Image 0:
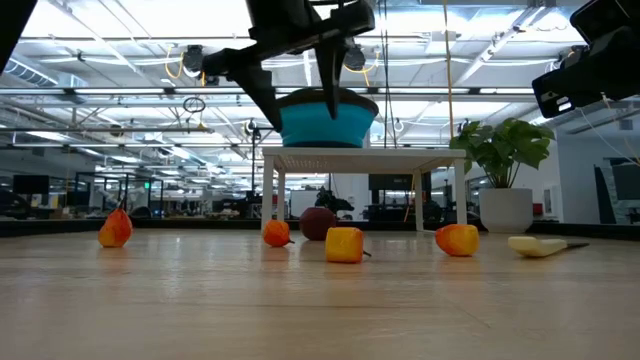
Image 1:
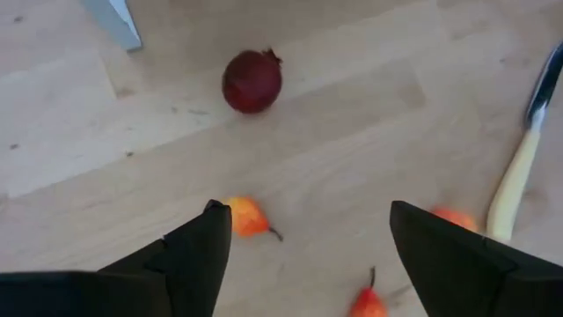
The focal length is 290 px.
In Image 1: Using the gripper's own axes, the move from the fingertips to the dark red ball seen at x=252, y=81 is 0.032 m left, 0.040 m up and 0.112 m forward.
